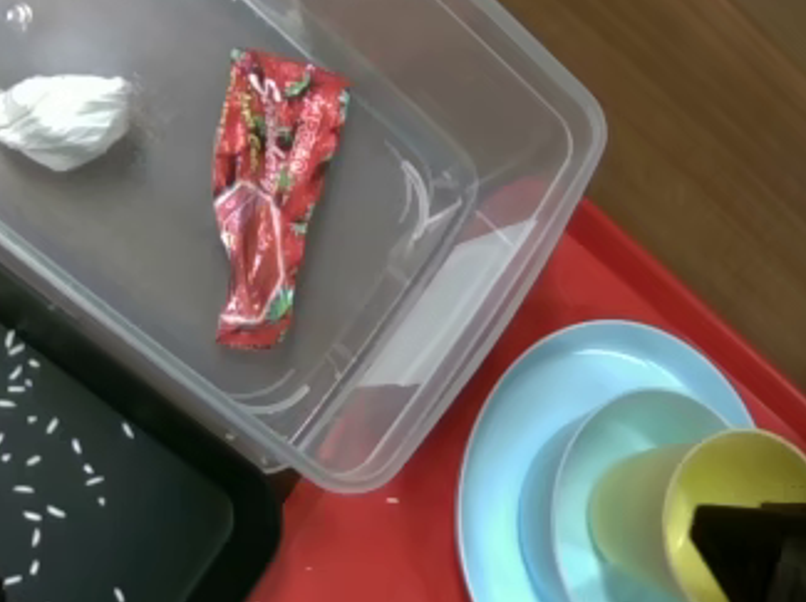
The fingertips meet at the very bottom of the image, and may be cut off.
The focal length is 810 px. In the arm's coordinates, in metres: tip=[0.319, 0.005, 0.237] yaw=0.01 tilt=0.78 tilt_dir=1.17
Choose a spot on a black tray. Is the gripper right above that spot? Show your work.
Black tray: at (177, 541)
Going straight down, the gripper lands at: (148, 518)
Gap right in the picture ≈ 0.012 m
Gap up in the picture ≈ -0.009 m
Picture right, in the arm's axes = (cos(yaw), sin(yaw)) = (cos(0.01), sin(0.01)) = (1.000, 0.010)
Picture up, in the arm's axes = (-sin(yaw), cos(yaw)) = (-0.010, 1.000)
Move = gap right × picture right + gap up × picture up = 0.012 × (1.000, 0.010) + (-0.009) × (-0.010, 1.000) = (0.012, -0.009) m
New position = tip + move = (0.319, 0.005) + (0.012, -0.009) = (0.331, -0.004) m
Length of the move = √(0.012² + (-0.009)²) = 0.015 m
Lined up (within 0.02 m)? 0.015 < 0.02, so yes
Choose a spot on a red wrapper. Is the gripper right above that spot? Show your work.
Red wrapper: at (281, 117)
Going straight down, the gripper lands at: (148, 518)
Gap right in the picture ≈ 0.043 m
Gap up in the picture ≈ 0.174 m
Picture right, in the arm's axes = (cos(yaw), sin(yaw)) = (cos(0.01), sin(0.01)) = (1.000, 0.010)
Picture up, in the arm's axes = (-sin(yaw), cos(yaw)) = (-0.010, 1.000)
Move = gap right × picture right + gap up × picture up = 0.043 × (1.000, 0.010) + 0.174 × (-0.010, 1.000) = (0.041, 0.174) m
New position = tip + move = (0.319, 0.005) + (0.041, 0.174) = (0.360, 0.179) m
Length of the move = √(0.041² + 0.174²) = 0.179 m
Lined up (within 0.02 m)? 0.179 ≥ 0.02, so no
